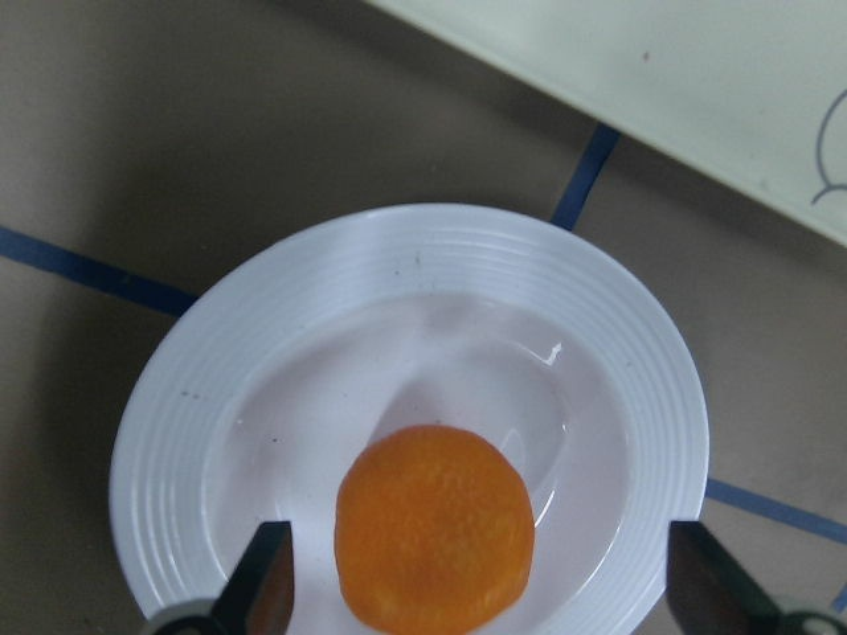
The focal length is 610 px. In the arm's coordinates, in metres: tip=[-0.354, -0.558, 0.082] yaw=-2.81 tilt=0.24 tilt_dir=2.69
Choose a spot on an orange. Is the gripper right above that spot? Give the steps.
Orange: pixel (433, 509)
Going straight down, the gripper lands at: (444, 462)
Offset right in the picture ≈ -0.006 m
Offset up in the picture ≈ -0.011 m
Picture right, in the arm's axes = (cos(yaw), sin(yaw)) = (cos(-2.81), sin(-2.81)) = (-0.946, -0.326)
Picture up, in the arm's axes = (-sin(yaw), cos(yaw)) = (0.326, -0.946)
Move = offset right · picture right + offset up · picture up = -0.006 · (-0.946, -0.326) + (-0.011) · (0.326, -0.946) = (0.002, 0.012) m
Goal = tip + move = (-0.354, -0.558) + (0.002, 0.012) = (-0.352, -0.546) m
Distance to move = √(0.002² + 0.012²) = 0.012 m
Lined up (within 0.02 m)? 0.012 < 0.02, so yes
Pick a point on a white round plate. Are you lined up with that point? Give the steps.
White round plate: pixel (483, 320)
Going straight down, the gripper lands at: (444, 462)
Offset right in the picture ≈ 0.021 m
Offset up in the picture ≈ 0.038 m
Picture right, in the arm's axes = (cos(yaw), sin(yaw)) = (cos(-2.81), sin(-2.81)) = (-0.946, -0.326)
Picture up, in the arm's axes = (-sin(yaw), cos(yaw)) = (0.326, -0.946)
Move = offset right · picture right + offset up · picture up = 0.021 · (-0.946, -0.326) + 0.038 · (0.326, -0.946) = (-0.007, -0.043) m
Goal = tip + move = (-0.354, -0.558) + (-0.007, -0.043) = (-0.361, -0.601) m
Distance to move = √((-0.007)² + (-0.043)²) = 0.044 m
Lined up (within 0.02 m)? 0.044 ≥ 0.02, so no
